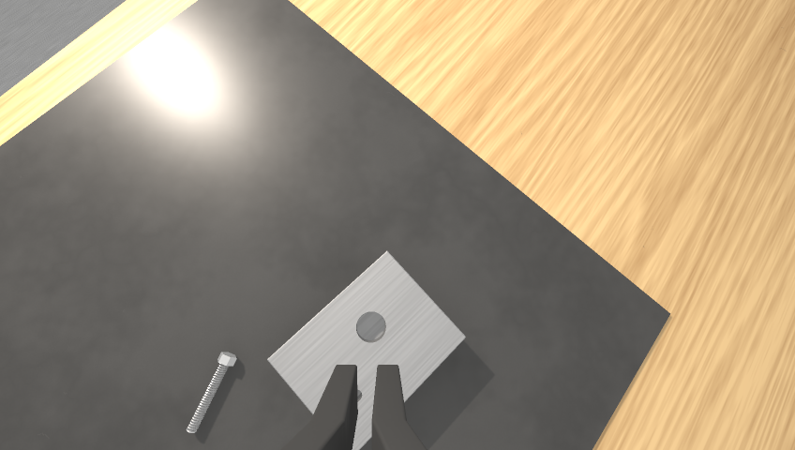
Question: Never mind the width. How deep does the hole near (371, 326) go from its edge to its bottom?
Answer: ~10 mm

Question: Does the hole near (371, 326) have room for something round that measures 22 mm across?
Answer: No

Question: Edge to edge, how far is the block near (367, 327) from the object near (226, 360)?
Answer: ~20 mm

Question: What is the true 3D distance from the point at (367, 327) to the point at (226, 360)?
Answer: ~74 mm

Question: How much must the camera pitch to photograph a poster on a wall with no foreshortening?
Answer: ~76 degrees

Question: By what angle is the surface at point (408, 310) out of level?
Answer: ~0 degrees

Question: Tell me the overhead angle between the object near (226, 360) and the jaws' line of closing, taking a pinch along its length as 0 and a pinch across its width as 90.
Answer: ~68 degrees

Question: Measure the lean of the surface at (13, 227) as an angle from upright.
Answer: ~90 degrees

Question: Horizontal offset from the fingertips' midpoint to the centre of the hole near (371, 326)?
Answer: ~16 mm

